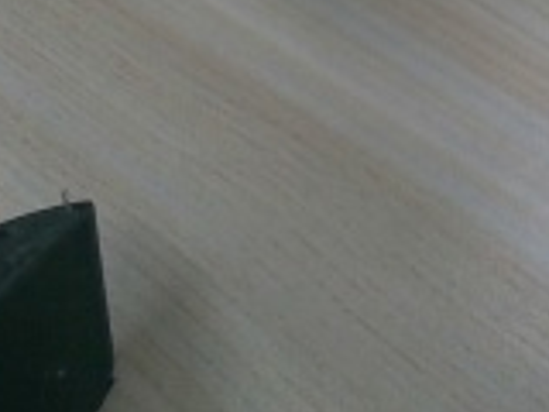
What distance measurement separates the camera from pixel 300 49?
0.119 metres

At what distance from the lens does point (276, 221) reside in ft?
0.350

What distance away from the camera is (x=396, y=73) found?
0.374 ft

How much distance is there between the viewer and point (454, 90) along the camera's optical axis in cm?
11.1

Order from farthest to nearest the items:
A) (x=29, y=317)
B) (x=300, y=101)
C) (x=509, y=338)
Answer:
(x=300, y=101), (x=509, y=338), (x=29, y=317)

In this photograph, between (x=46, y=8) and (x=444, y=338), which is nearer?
(x=444, y=338)

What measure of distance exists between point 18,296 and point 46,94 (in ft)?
0.199

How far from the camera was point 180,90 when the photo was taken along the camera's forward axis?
11.9 cm

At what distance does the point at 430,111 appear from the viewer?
4.35 inches

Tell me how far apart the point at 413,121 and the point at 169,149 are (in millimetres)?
36

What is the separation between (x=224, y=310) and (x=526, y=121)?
0.051m

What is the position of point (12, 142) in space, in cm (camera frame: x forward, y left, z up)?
(11.9, 3.8, 1.0)

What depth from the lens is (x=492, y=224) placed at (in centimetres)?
10.1

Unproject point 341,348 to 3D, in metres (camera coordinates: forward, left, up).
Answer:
(0.098, -0.009, -0.018)

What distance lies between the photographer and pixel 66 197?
0.373 feet

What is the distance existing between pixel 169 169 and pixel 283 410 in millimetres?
39

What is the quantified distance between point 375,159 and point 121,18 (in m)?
0.049

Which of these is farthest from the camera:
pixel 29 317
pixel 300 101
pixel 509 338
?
pixel 300 101

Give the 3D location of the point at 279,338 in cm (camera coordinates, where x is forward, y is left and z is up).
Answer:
(10.0, -0.1, -1.7)

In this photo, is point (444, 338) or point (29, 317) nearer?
point (29, 317)

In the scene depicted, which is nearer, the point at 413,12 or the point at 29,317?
the point at 29,317

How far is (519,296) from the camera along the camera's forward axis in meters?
0.096

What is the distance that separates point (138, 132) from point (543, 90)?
0.062 meters
